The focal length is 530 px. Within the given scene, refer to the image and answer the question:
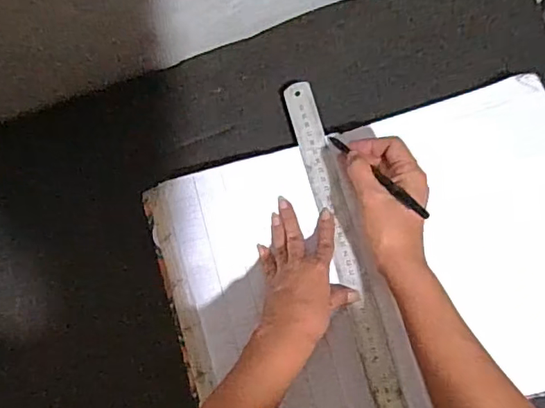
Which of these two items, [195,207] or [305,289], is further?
[195,207]

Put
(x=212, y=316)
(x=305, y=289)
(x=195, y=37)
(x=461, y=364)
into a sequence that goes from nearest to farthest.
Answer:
(x=461, y=364) < (x=305, y=289) < (x=212, y=316) < (x=195, y=37)

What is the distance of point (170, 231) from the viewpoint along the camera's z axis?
54.4cm

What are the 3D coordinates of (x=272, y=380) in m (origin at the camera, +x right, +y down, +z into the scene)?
(-0.001, 0.134, 0.386)

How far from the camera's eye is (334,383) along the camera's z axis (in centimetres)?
51.2

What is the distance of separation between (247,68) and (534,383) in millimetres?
450

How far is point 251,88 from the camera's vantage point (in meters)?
0.617

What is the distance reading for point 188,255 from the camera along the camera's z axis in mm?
531

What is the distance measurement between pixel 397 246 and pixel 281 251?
4.77 inches

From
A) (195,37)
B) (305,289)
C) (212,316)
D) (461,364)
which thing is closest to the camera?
(461,364)

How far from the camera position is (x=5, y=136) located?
63.4 cm

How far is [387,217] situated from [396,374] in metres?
0.165

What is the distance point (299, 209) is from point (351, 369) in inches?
6.68

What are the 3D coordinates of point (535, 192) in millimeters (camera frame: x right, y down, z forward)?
(264, -8, 567)

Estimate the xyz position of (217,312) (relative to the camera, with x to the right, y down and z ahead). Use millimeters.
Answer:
(-56, 110, 518)

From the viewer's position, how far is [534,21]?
629 mm

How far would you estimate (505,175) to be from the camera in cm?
57.9

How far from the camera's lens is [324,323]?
451mm

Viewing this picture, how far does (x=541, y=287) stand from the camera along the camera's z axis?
1.827 feet

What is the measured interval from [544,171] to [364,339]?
24.6cm

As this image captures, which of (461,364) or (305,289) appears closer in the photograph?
(461,364)

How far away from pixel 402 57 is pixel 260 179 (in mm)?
229

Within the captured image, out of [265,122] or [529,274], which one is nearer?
[529,274]
